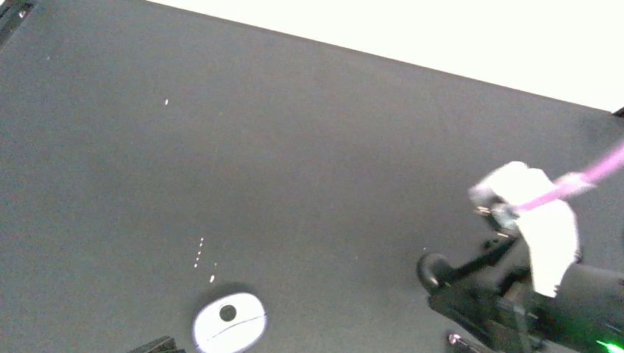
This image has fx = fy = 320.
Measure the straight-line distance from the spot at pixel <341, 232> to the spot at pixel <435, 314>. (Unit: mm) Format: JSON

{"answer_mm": 135}

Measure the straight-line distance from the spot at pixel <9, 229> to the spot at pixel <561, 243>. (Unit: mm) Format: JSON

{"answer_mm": 432}

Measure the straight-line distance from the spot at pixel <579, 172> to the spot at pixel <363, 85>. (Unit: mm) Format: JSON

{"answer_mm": 412}

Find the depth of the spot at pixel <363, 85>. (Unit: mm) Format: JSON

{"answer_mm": 512}

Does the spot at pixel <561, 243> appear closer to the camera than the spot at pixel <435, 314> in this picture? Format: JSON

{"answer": true}

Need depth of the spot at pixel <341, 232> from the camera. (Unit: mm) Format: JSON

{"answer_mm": 367}

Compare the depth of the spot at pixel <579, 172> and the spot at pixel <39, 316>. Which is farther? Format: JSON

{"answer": "spot at pixel <579, 172>"}

